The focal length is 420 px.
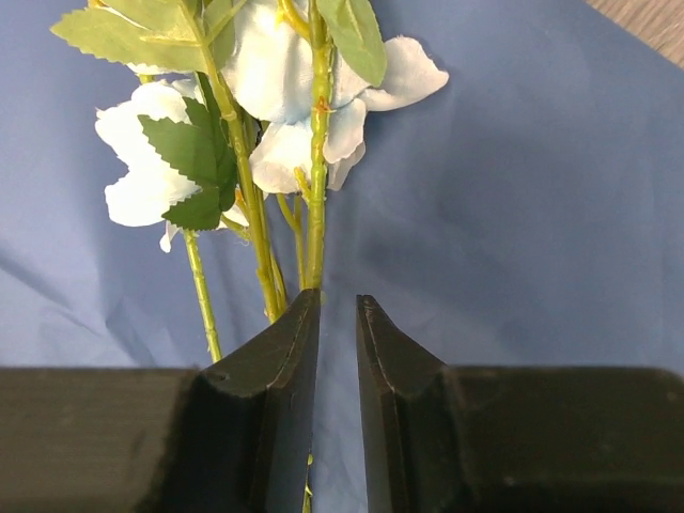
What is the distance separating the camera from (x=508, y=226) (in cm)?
13.1

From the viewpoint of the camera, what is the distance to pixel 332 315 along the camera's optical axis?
0.567ft

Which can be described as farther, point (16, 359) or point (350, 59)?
point (16, 359)

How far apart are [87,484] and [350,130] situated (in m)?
0.11

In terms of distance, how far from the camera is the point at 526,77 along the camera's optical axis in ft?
0.39

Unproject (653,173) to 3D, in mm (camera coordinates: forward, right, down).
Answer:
(107, 80, -21)

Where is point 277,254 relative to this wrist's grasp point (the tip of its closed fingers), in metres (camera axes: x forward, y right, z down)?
(0.027, -0.025, -0.018)

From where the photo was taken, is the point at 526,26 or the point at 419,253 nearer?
the point at 526,26

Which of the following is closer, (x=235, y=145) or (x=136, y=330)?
(x=235, y=145)

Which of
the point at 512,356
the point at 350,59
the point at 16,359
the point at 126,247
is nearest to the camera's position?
the point at 350,59

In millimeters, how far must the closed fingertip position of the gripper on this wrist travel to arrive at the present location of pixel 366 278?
19

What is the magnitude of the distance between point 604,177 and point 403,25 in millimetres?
74

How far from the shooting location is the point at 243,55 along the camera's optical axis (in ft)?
0.39

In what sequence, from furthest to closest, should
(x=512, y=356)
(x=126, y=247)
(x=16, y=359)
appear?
(x=16, y=359) > (x=126, y=247) > (x=512, y=356)

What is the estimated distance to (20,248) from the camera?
246 mm

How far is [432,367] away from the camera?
0.277ft

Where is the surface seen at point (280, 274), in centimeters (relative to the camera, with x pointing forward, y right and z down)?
(17.4, -2.6, 0.7)

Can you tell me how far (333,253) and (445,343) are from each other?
0.05m

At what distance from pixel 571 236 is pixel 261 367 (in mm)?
95

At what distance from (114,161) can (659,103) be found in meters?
0.23

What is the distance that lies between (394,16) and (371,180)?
5.2cm

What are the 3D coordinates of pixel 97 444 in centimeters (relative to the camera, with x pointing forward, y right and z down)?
(3.1, -1.8, 1.4)

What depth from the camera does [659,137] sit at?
4.13 inches

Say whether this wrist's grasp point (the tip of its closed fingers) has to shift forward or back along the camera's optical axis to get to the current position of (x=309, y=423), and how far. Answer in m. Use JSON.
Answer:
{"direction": "back", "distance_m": 0.025}

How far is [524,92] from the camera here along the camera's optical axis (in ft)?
0.39

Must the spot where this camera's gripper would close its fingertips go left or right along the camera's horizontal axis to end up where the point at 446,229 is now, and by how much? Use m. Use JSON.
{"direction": "right", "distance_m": 0.037}

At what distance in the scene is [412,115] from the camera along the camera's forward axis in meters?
0.14
